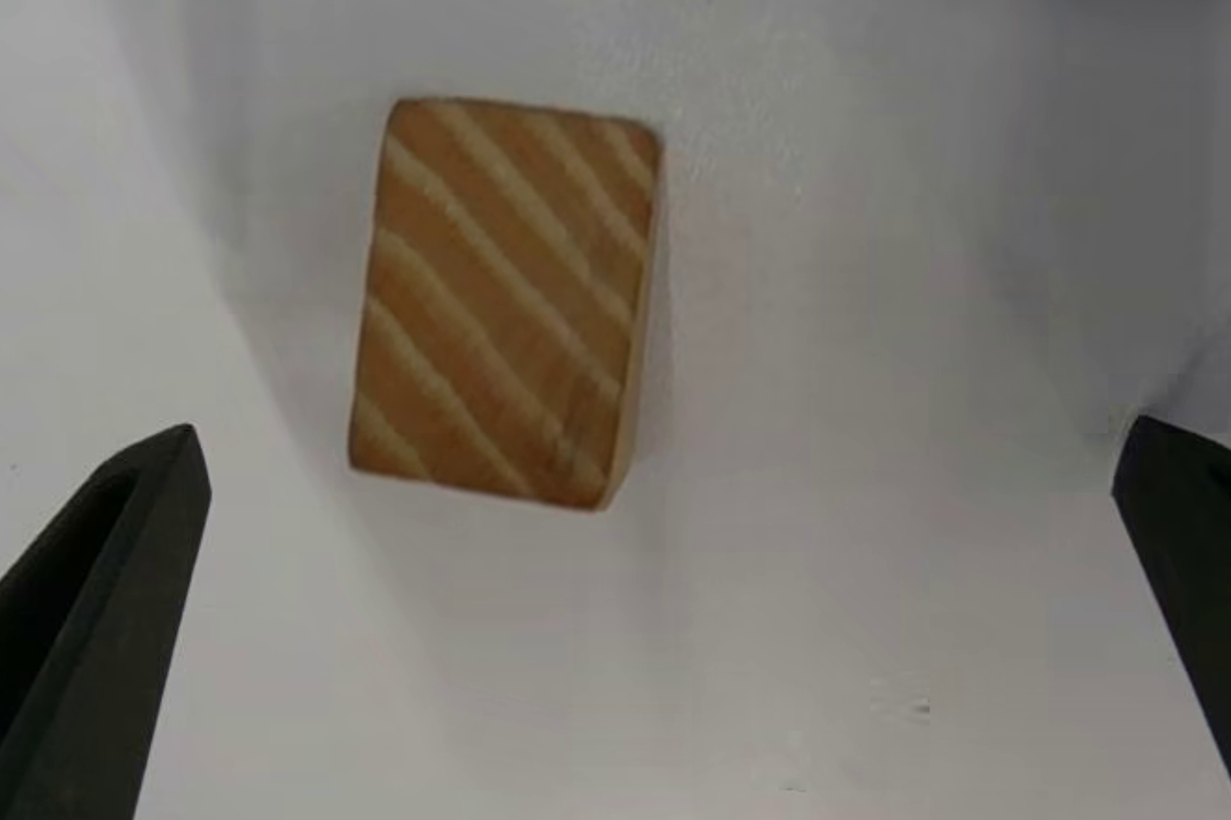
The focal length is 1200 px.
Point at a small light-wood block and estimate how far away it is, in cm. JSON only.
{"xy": [502, 328], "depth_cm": 11.1}
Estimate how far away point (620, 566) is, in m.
0.169
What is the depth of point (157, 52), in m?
0.113
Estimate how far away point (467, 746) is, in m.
0.232
